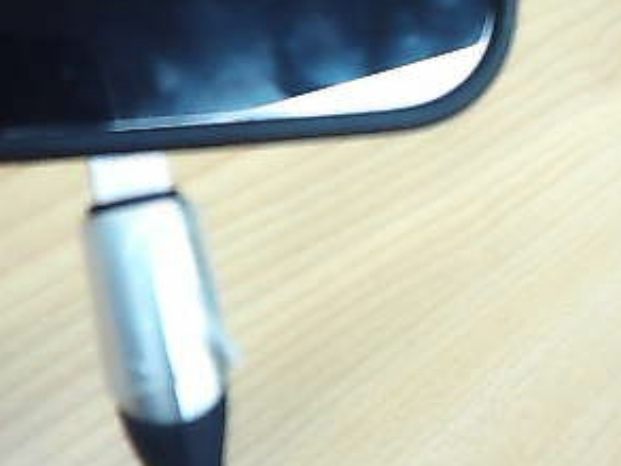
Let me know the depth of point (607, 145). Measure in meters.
0.300 meters
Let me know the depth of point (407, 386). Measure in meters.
0.217 meters
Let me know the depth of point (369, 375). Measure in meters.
0.211 meters
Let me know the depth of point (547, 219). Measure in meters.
0.268 meters
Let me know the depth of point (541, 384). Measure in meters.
0.245 meters
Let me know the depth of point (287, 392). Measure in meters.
0.197 meters
